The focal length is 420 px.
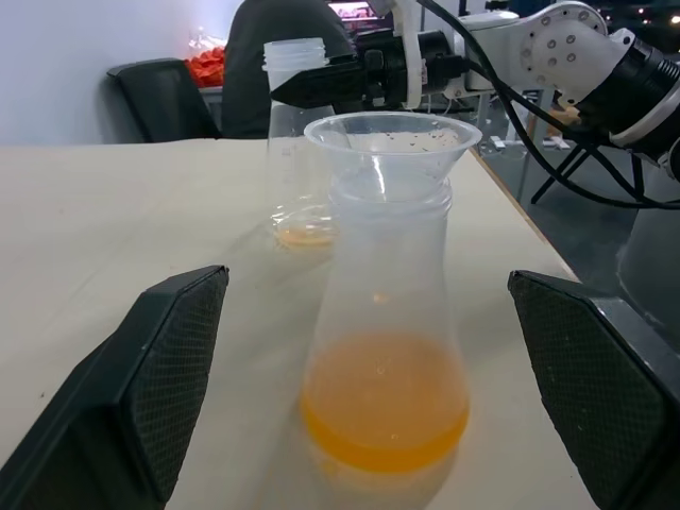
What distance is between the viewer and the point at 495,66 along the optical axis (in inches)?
11.27

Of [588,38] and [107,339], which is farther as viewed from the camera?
[588,38]

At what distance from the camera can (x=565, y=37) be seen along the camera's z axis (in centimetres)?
27.2

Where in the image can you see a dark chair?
(160, 101)

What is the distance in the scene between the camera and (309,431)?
192 millimetres

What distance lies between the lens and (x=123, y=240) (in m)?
0.38

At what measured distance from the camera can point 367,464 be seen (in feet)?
0.59

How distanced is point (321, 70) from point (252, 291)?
0.16 metres

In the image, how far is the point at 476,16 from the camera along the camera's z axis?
0.29 meters

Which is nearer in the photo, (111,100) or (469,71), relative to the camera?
(469,71)

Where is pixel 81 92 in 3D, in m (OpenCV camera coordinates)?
(-0.529, -0.336, 0.849)

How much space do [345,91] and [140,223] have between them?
0.25 metres

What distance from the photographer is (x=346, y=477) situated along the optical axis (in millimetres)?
174

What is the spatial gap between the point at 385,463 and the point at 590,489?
0.392ft

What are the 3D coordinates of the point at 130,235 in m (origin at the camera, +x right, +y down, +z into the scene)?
(-0.195, -0.020, 0.388)

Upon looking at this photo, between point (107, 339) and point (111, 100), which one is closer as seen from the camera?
point (107, 339)

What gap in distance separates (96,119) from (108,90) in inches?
2.83

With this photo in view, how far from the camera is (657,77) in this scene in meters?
0.28
